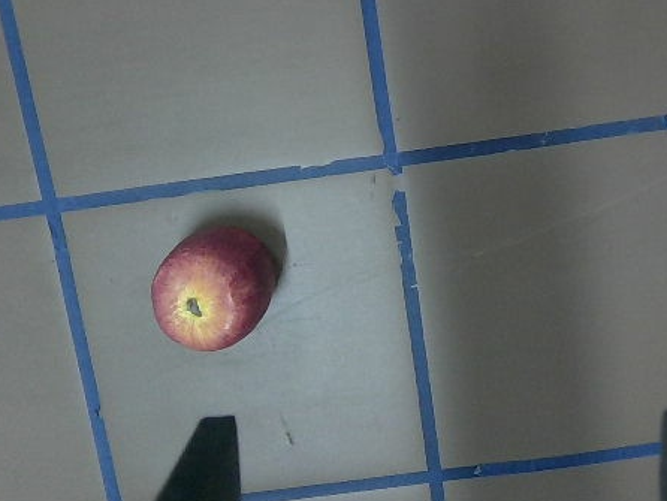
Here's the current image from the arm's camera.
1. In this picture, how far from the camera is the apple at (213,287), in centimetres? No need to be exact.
About 42cm from the camera.
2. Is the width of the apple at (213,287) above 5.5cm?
yes
